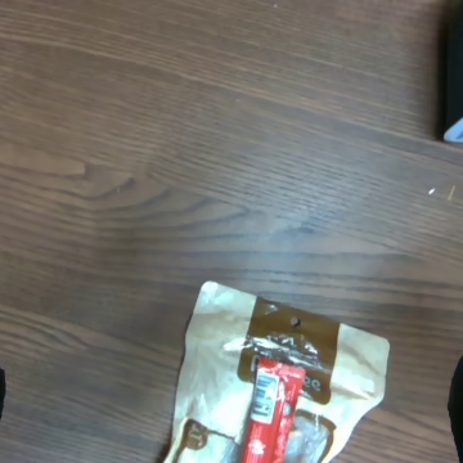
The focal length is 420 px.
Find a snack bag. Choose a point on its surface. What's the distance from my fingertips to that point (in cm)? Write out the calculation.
Where the fingertips would meet: at (217, 380), depth: about 9.5 cm
Snack bag: at (254, 338), depth: about 31.3 cm
Forward = object depth - fingertip depth = 31.3 - 9.5 = 21.8 cm
Right of the fingertips: about 2.5 cm
Down from the fingertips: about 4.6 cm
Distance = sqrt(forward^2 + right^2 + down^2) = sqrt(21.8^2 + 2.5^2 + 4.6^2) = 22.4 cm
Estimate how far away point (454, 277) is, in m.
0.34
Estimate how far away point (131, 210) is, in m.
0.33
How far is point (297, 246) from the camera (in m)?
0.33
